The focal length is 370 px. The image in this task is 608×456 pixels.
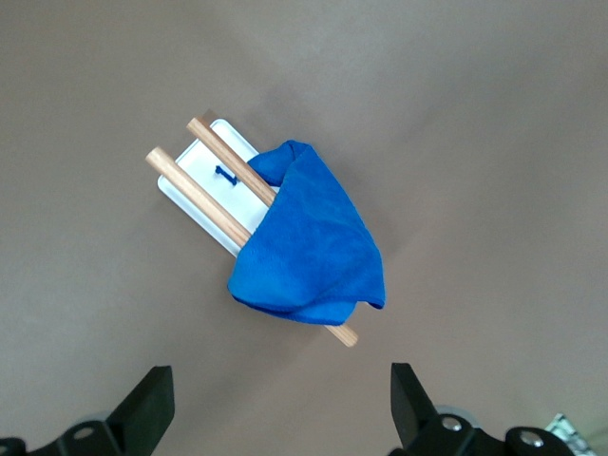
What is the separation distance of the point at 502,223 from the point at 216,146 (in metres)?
0.390

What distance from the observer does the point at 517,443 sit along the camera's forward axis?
0.094 metres

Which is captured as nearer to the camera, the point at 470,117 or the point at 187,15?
the point at 187,15

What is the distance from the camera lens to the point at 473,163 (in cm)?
47.5

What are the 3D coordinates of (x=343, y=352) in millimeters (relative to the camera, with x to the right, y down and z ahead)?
(47, 156, 475)

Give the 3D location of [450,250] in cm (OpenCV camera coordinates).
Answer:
(19.0, 2.4, 48.4)

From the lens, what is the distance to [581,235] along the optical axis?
519 mm

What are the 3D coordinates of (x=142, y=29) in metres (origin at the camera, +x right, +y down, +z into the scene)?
(-0.175, -0.215, 0.388)

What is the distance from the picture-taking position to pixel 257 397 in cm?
46.1

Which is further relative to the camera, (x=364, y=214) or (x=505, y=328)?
(x=505, y=328)

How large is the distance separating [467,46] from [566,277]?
350 millimetres

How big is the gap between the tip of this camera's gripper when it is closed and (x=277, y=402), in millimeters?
341

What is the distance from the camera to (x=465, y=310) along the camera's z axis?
1.640 feet

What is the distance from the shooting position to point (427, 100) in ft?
1.487

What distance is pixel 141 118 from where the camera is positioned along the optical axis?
1.306ft

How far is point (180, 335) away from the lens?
43.4 centimetres

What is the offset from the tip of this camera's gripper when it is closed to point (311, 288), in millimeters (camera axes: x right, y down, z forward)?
(14, -14, 152)

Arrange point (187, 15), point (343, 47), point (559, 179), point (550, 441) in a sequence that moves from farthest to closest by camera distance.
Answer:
point (559, 179)
point (343, 47)
point (187, 15)
point (550, 441)

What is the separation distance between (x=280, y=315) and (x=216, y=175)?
188 millimetres

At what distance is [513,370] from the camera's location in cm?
52.7

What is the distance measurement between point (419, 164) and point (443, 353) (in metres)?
0.259

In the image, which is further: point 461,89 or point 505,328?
point 505,328

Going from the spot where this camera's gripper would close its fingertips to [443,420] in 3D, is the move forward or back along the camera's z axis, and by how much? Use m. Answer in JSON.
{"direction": "back", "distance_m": 0.058}

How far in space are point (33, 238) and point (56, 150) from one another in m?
0.098

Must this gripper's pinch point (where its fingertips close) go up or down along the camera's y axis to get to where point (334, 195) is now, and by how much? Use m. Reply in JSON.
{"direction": "up", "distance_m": 0.101}

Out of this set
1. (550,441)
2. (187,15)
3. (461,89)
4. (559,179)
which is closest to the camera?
(550,441)

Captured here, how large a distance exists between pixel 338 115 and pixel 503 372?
42.9 cm
